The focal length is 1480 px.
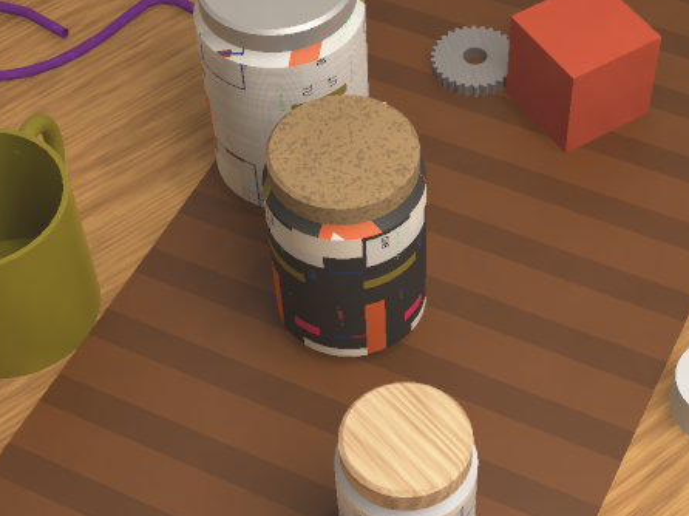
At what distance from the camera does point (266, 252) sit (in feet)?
2.597

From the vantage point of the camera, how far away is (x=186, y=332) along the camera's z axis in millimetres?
760

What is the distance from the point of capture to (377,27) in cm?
89.7

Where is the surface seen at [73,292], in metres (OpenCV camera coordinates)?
(-0.134, 0.017, 0.734)

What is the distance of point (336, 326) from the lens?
0.721 m

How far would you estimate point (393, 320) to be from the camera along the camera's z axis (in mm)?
727

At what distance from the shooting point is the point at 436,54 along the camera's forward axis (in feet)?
2.849

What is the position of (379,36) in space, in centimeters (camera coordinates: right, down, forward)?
(2.1, -13.2, 89.2)

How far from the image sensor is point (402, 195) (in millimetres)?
668

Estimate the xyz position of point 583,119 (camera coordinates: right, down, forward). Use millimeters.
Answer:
(130, -75, 813)

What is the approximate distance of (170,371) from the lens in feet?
2.447

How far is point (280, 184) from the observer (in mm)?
666
